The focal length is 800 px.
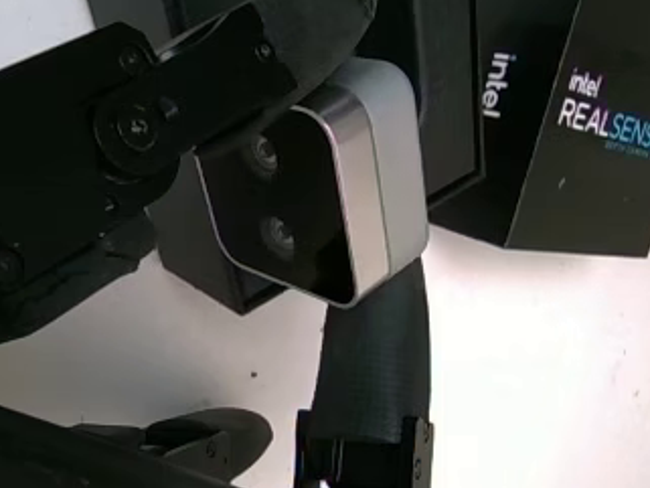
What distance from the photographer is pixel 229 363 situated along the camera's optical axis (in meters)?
0.232

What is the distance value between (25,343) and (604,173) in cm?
19.3

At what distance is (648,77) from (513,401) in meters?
0.145

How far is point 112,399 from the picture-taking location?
209 mm

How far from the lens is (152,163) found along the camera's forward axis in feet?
0.278

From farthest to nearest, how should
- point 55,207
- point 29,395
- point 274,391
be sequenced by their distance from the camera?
1. point 274,391
2. point 29,395
3. point 55,207

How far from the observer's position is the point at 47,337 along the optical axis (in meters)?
0.193

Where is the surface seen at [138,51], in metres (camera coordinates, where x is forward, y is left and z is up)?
(0.086, 0.020, 0.021)

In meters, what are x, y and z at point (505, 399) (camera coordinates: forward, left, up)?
(0.345, -0.076, -0.067)

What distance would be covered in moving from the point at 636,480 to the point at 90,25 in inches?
16.32

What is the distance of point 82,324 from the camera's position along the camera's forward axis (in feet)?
0.650

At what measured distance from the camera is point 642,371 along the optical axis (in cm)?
43.0

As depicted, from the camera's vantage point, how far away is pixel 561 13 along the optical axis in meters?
0.243

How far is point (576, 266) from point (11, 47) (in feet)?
0.840

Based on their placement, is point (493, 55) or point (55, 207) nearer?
point (55, 207)

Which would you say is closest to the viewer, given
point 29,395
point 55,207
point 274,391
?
point 55,207

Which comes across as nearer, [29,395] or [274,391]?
[29,395]

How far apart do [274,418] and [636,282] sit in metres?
0.223

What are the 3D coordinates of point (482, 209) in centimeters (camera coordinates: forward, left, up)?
(25.8, -4.9, 1.0)

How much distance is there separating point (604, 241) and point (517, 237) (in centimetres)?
5.2

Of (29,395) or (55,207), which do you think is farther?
(29,395)

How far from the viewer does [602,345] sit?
1.284 ft

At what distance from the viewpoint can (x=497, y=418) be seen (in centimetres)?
34.5
